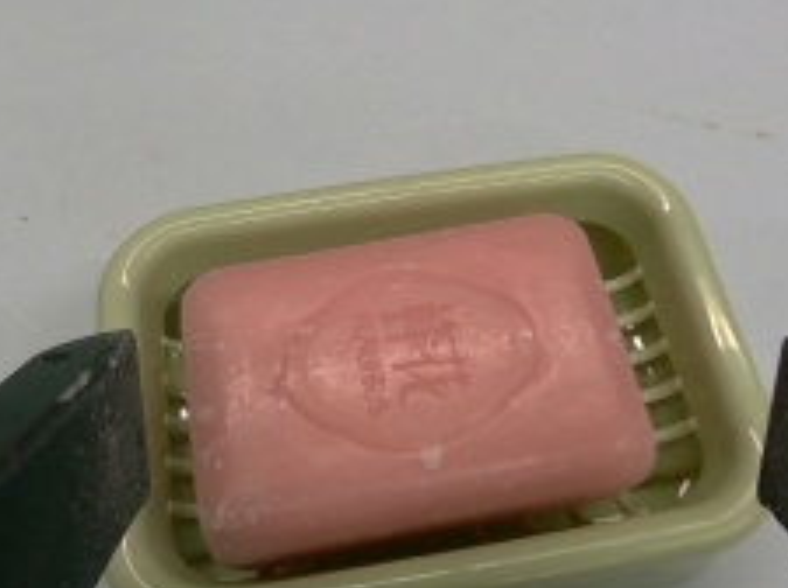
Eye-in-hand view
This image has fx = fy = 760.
The soap dish lies at roughly 0.145 m from the camera.
Edge to edge, the pink soap spans 0.050 m.
The camera sees the pink soap at a depth of 0.126 m.
The estimated length of the pink soap is 0.075 m.
